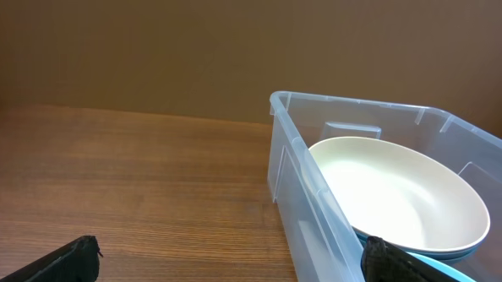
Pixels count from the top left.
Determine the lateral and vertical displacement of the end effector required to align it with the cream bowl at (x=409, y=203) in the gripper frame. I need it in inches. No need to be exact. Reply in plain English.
The in-plane displacement from the gripper axis to the cream bowl at (x=409, y=203) amounts to 9 in right and 6 in down.
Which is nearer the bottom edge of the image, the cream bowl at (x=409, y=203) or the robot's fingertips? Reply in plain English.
The robot's fingertips are nearer the bottom of the image than the cream bowl at (x=409, y=203).
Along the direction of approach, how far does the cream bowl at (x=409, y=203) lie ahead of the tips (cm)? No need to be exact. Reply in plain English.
Counting only the direction the gripper points, the cream bowl at (x=409, y=203) is ahead of the jaw tips by 22 cm.
